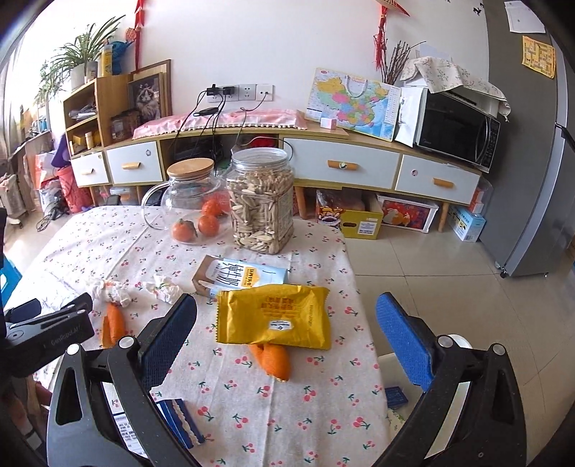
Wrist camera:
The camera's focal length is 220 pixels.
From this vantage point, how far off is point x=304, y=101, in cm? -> ~91cm.
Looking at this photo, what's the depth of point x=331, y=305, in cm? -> ~28cm.
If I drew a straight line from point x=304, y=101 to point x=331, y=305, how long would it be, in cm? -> ~96cm.
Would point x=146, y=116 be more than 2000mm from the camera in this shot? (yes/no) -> No.
